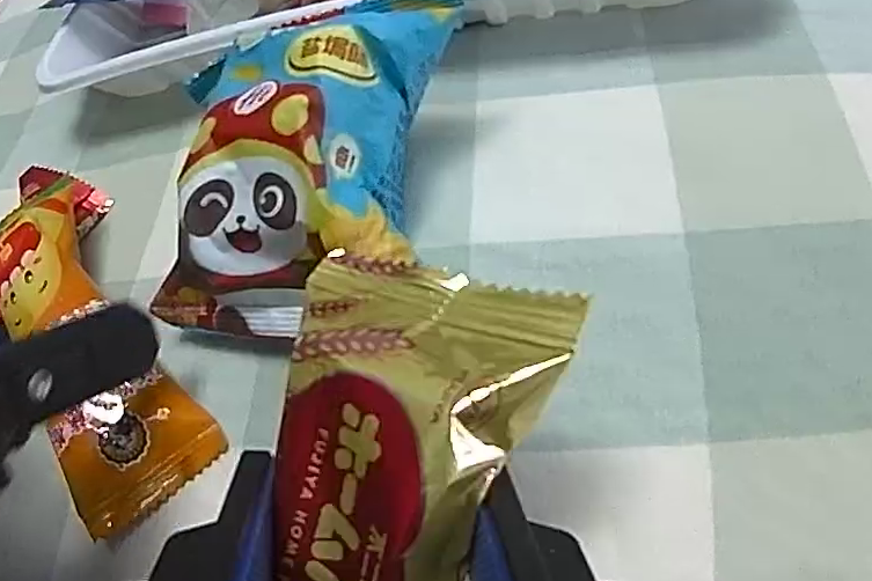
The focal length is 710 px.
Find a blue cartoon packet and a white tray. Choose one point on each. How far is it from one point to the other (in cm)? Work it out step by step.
Blue cartoon packet: at (291, 174), depth: about 15.0 cm
White tray: at (117, 32), depth: about 28.4 cm
Offset across the image: about 12.8 cm
Depth offset = 28.4 - 15.0 = 13.4 cm
Distance = sqrt(offset across the image^2 + depth offset^2) = sqrt(12.8^2 + 13.4^2) = 18.5 cm
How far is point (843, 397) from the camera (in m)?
0.123
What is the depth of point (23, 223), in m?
0.202
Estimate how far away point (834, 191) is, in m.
0.148
